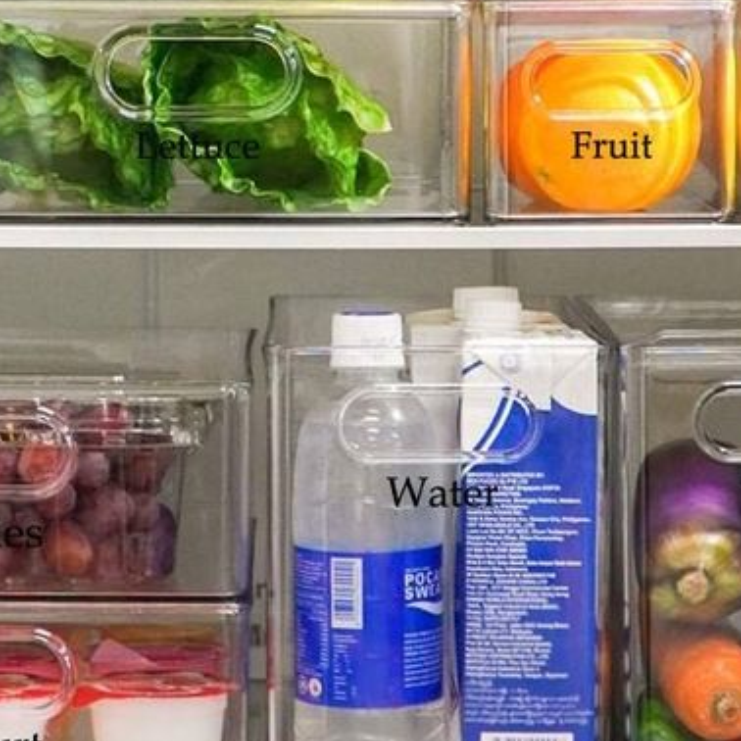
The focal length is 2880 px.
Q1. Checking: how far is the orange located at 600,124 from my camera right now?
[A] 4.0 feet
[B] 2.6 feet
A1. [A]

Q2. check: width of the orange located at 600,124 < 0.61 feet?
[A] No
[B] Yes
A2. [B]

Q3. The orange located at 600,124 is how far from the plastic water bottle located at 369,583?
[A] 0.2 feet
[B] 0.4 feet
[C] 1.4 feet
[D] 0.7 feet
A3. [D]

